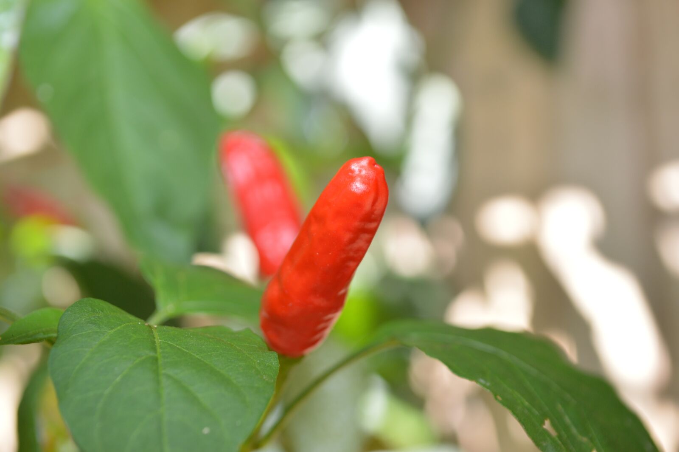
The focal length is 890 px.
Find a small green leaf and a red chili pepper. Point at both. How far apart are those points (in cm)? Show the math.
Small green leaf: pixel (200, 292), depth ~ 16.4 cm
Red chili pepper: pixel (324, 259), depth ~ 14.2 cm
Difference across the image ~ 2.4 cm
Depth difference = 16.4 - 14.2 = 2.2 cm
Distance = sqrt(difference across the image**2 + depth difference**2) = sqrt(2.4**2 + 2.2**2) = 3.3 cm
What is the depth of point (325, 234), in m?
0.14
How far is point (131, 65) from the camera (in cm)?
20.0
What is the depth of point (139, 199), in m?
0.19
